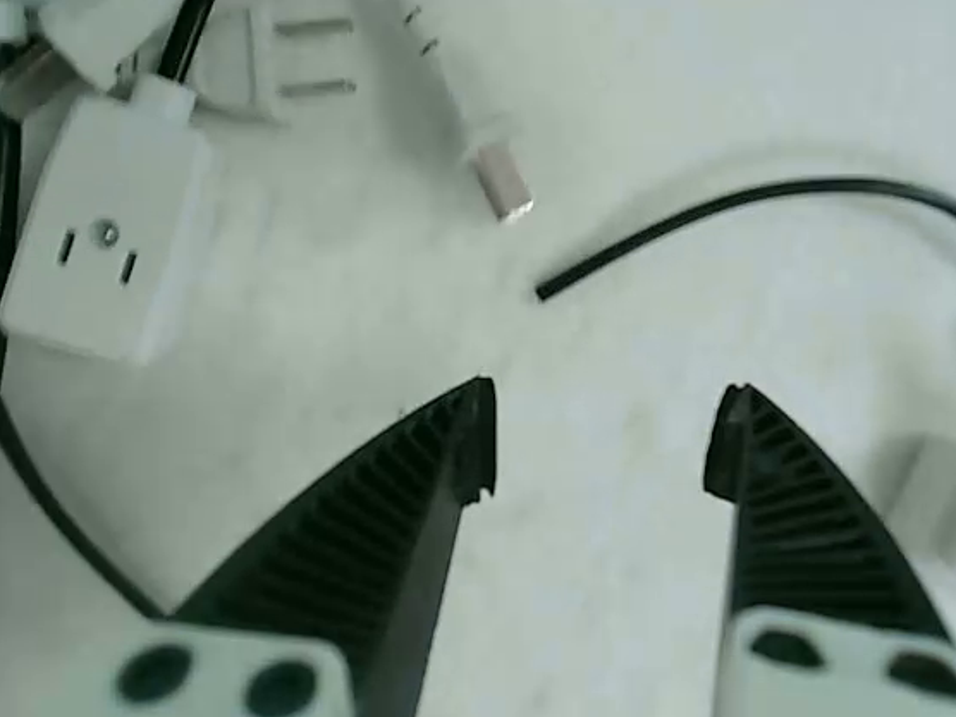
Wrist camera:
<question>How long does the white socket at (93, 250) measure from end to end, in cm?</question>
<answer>5.9 cm.</answer>
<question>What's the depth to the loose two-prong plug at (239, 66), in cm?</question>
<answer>17.5 cm.</answer>
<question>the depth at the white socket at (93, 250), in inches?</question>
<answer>6.3 in.</answer>
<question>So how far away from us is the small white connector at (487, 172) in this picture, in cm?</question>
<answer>17.8 cm.</answer>
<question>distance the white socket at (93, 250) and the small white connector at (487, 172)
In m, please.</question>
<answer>0.083 m.</answer>
